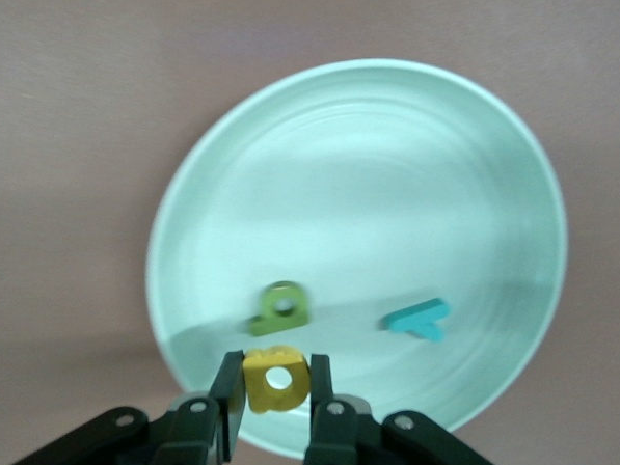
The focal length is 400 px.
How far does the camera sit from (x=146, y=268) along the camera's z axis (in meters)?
0.197

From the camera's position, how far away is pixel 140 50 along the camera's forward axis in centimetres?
17.3

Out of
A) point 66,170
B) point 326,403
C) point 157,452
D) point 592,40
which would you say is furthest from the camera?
point 592,40

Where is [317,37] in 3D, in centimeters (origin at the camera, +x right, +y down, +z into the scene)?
(0.3, -8.9, 18.2)

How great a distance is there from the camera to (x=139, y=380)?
0.690 feet

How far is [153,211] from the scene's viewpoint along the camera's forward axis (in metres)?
0.190

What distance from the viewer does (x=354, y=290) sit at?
212mm

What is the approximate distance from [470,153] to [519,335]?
0.101 metres

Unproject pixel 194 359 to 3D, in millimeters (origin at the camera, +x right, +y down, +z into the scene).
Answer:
(-55, 61, 192)

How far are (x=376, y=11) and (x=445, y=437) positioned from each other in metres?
0.174

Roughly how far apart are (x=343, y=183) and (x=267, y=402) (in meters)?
0.105

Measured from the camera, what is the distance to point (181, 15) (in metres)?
0.172

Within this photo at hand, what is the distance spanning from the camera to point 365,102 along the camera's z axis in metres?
0.182

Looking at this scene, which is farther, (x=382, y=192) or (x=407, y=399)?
(x=407, y=399)

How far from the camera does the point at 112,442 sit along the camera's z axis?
0.101 meters

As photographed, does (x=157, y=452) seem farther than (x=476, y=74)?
No

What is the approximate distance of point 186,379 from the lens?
186mm

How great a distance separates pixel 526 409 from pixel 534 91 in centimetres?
19.1

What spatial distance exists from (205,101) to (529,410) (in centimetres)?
26.4

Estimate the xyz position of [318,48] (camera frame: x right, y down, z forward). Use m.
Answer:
(0.004, -0.084, 0.183)

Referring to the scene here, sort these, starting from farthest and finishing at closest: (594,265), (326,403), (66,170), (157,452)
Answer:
(594,265)
(66,170)
(326,403)
(157,452)

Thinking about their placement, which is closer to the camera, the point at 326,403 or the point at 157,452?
the point at 157,452

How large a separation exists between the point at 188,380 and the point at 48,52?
15.7 centimetres
